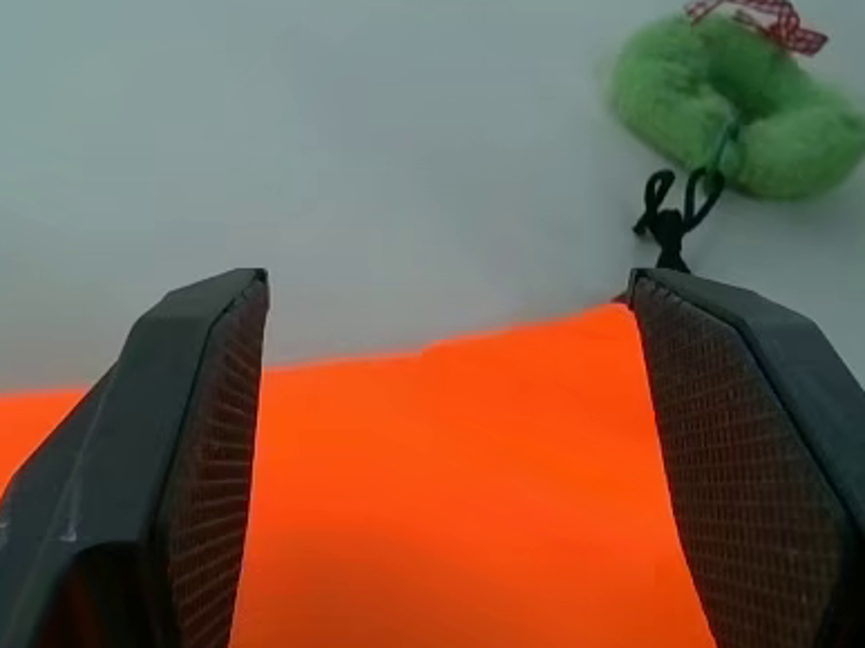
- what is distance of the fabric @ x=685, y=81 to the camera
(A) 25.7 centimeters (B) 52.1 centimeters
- A
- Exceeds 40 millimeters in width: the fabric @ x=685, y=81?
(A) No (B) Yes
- B
